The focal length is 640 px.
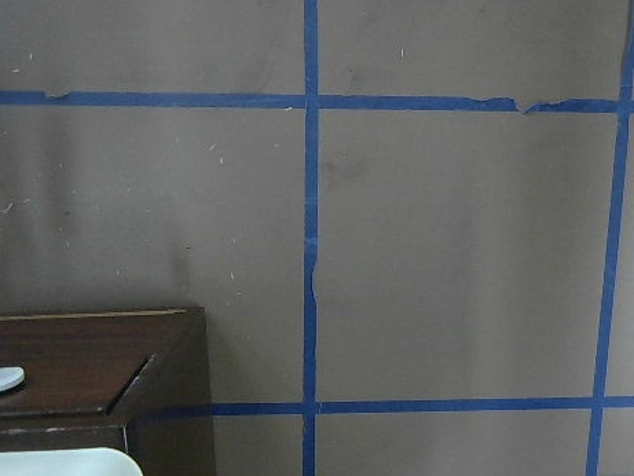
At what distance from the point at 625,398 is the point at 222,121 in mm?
390

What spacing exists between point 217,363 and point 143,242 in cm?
10.9

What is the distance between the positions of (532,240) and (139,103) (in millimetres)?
311

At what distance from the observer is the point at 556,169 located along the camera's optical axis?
48.2 cm

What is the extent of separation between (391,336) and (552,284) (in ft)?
0.438

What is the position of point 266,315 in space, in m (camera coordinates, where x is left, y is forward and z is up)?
(0.039, 0.493, -0.060)

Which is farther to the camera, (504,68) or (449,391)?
(449,391)

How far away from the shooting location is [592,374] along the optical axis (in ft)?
1.661

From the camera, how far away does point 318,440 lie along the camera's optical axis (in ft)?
1.670

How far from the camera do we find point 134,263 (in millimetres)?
485

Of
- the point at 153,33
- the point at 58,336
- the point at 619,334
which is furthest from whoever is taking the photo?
the point at 619,334

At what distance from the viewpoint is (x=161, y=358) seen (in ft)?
1.223

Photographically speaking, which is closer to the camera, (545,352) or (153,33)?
(153,33)

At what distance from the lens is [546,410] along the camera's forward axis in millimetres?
510

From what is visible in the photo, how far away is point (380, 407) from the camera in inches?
19.92

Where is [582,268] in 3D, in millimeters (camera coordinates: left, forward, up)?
(-209, 493, -24)

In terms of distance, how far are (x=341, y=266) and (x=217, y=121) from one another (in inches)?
5.53

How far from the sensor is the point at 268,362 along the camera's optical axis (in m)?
0.499

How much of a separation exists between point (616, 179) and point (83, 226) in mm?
405

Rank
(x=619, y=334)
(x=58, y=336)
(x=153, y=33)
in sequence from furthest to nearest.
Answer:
(x=619, y=334) → (x=153, y=33) → (x=58, y=336)

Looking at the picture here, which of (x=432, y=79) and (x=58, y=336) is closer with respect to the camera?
(x=58, y=336)

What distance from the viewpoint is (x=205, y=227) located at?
1.584 ft

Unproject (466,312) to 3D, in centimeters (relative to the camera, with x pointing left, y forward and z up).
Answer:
(-11.8, 49.6, -5.9)
